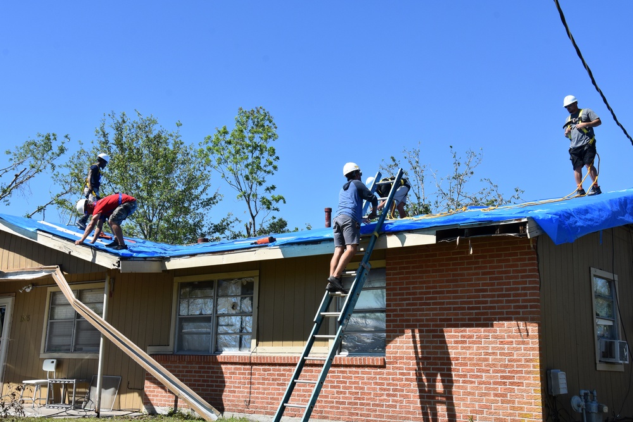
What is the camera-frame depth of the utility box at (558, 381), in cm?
793.0
